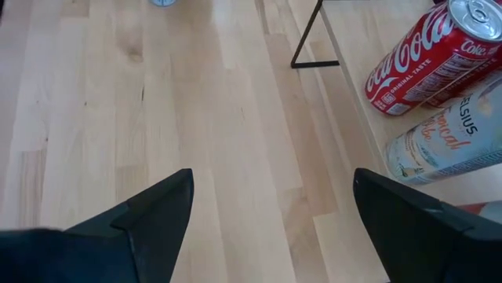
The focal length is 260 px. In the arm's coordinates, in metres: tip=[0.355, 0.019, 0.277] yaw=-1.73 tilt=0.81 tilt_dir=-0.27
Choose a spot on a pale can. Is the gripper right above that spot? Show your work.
Pale can: at (447, 141)
Spot straight below the gripper: (236, 240)
Offset right in the image ≈ 0.160 m
Offset up in the image ≈ 0.060 m
Image right, in the arm's axes = (cos(yaw), sin(yaw)) = (cos(-1.73), sin(-1.73)) = (-0.159, -0.987)
Image up, in the arm's axes = (-sin(yaw), cos(yaw)) = (0.987, -0.159)
Move = offset right · image right + offset up · image up = 0.160 · (-0.159, -0.987) + 0.060 · (0.987, -0.159) = (0.034, -0.167) m
Goal = tip + move = (0.355, 0.019) + (0.034, -0.167) = (0.389, -0.148) m
Distance to move = √(0.034² + (-0.167)²) = 0.170 m
Lined up (within 0.02 m)? 0.170 ≥ 0.02, so no
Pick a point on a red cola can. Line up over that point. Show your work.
Red cola can: at (427, 59)
Spot straight below the gripper: (236, 240)
Offset right in the image ≈ 0.154 m
Offset up in the image ≈ 0.133 m
Image right, in the arm's axes = (cos(yaw), sin(yaw)) = (cos(-1.73), sin(-1.73)) = (-0.159, -0.987)
Image up, in the arm's axes = (-sin(yaw), cos(yaw)) = (0.987, -0.159)
Move = offset right · image right + offset up · image up = 0.154 · (-0.159, -0.987) + 0.133 · (0.987, -0.159) = (0.107, -0.173) m
Goal = tip + move = (0.355, 0.019) + (0.107, -0.173) = (0.462, -0.154) m
Distance to move = √(0.107² + (-0.173)²) = 0.203 m
Already lined up (within 0.02 m)? 0.203 ≥ 0.02, so no
